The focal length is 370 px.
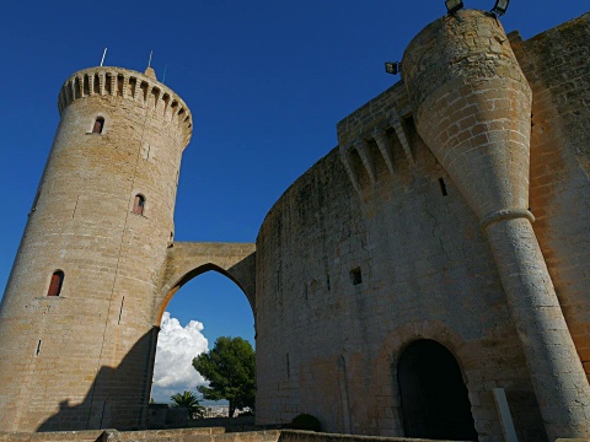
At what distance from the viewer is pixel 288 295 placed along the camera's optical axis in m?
12.4

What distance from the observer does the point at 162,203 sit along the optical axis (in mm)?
16760

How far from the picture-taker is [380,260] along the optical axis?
8849mm

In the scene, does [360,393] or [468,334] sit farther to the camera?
[360,393]

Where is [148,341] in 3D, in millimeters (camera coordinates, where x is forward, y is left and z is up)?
(14324, 5823, -4788)

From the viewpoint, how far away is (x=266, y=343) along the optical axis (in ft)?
44.9

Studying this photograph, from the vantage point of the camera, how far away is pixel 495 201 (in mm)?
6157

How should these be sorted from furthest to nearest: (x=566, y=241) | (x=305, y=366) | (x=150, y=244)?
(x=150, y=244) > (x=305, y=366) > (x=566, y=241)

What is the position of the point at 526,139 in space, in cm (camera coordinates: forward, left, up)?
(660, -403, 142)

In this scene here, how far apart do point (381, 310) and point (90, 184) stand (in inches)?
485

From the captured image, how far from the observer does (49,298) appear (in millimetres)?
12353

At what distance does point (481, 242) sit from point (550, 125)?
2.43m

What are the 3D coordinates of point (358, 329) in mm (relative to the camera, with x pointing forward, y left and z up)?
(8992, -1518, -2637)

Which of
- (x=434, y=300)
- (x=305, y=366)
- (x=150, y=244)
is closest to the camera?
(x=434, y=300)

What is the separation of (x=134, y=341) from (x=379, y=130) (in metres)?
11.6

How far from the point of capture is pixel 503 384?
243 inches

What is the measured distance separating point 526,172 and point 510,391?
3.60 meters

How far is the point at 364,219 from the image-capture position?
9.57 m

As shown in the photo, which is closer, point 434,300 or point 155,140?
point 434,300

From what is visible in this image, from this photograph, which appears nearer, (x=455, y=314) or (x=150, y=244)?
(x=455, y=314)

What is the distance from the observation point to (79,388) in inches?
461

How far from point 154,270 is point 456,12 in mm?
13806

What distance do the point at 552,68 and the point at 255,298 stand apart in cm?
1328
